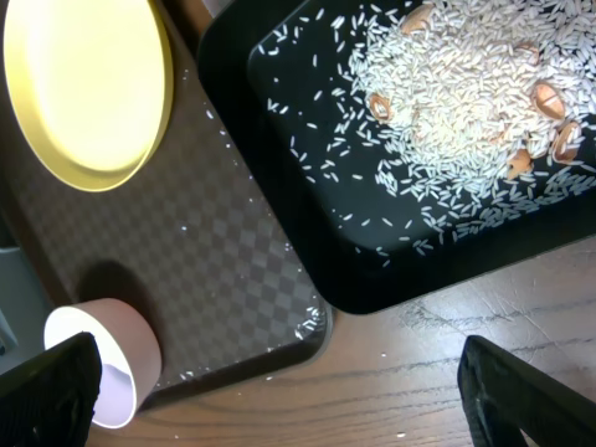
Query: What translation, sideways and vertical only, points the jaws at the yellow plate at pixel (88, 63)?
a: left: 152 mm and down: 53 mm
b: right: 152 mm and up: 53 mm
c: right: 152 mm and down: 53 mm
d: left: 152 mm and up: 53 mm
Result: d
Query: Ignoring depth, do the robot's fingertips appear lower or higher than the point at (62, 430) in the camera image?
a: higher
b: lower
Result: a
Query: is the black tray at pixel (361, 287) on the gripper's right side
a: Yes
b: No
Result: a
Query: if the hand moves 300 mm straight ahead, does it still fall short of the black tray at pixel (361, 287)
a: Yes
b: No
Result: b
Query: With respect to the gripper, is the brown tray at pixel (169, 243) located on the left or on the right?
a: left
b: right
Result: a
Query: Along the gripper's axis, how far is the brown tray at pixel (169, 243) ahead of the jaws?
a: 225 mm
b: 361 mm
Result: a
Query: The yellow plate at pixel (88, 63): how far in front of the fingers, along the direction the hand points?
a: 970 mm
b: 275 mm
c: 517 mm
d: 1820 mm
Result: b
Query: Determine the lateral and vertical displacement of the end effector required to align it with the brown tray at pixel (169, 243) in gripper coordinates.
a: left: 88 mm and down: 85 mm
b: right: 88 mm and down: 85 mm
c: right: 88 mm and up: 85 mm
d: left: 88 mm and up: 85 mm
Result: a
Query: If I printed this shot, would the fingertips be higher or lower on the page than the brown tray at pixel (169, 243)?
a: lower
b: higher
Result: a
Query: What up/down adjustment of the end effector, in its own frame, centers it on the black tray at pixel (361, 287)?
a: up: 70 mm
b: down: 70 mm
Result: b
